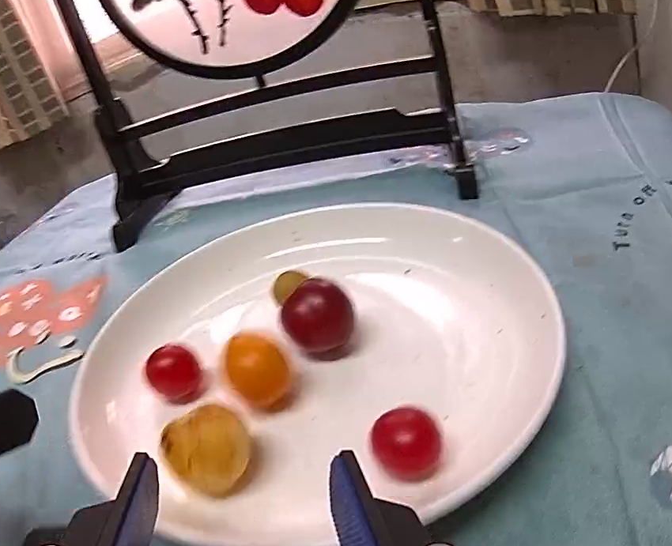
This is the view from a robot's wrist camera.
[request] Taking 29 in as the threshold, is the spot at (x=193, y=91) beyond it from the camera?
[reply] Yes.
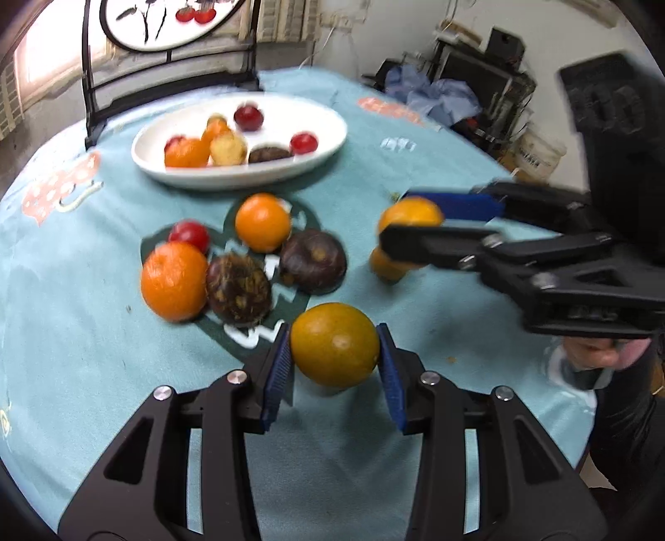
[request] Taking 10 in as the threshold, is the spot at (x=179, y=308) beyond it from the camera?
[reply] No.
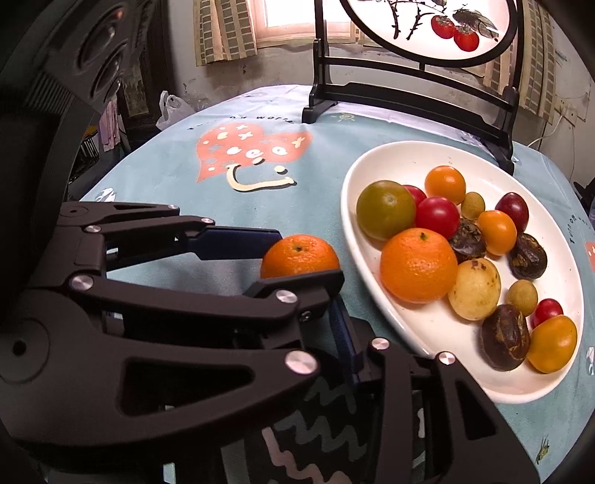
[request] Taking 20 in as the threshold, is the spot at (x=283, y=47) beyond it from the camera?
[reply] Yes.
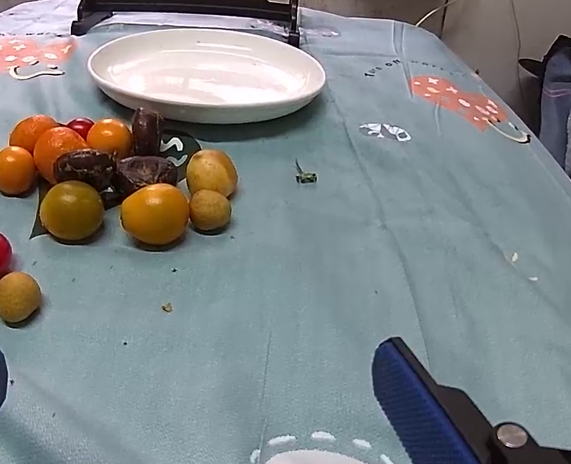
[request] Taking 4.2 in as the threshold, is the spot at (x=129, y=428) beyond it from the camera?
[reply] Yes.
